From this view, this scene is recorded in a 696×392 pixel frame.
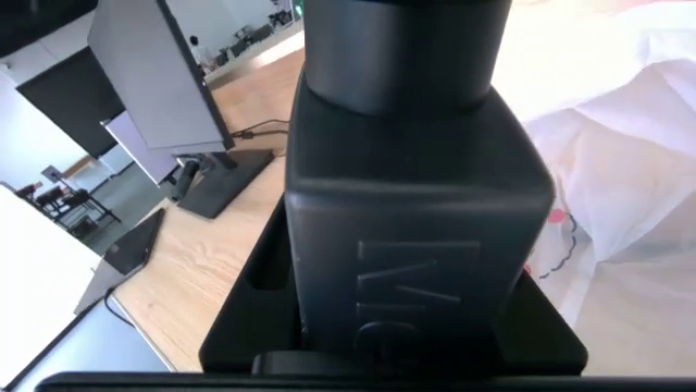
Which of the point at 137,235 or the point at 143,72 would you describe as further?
the point at 137,235

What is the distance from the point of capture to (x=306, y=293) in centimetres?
6.2

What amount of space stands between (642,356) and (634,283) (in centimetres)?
3.5

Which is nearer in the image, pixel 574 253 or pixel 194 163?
pixel 574 253

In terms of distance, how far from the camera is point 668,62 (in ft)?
0.419

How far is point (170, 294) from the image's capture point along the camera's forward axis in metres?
0.485

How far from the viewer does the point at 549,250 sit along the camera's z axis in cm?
21.5

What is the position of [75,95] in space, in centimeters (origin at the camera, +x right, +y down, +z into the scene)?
(-236.2, -88.3, 309.8)

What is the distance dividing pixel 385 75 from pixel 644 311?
18.8cm

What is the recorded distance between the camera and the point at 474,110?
61mm

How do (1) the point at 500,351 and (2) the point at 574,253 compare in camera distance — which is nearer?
(1) the point at 500,351

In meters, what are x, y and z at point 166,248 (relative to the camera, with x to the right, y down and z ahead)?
(-0.315, 0.092, 0.626)

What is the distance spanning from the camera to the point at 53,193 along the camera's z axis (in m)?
3.930

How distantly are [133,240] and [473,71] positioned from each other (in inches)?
33.45

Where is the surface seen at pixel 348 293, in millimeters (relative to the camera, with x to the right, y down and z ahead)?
(0, 17, 62)

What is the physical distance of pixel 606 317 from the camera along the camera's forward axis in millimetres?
176

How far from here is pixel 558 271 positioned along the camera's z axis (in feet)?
0.677

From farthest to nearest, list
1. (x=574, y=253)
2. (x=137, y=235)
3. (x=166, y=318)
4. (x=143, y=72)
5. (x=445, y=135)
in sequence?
(x=137, y=235), (x=143, y=72), (x=166, y=318), (x=574, y=253), (x=445, y=135)

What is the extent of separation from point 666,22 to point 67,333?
3.735m

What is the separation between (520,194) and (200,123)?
524mm

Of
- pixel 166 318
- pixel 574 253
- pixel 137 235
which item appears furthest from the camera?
pixel 137 235

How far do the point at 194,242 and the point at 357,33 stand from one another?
23.01 inches

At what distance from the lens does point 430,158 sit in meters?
0.053
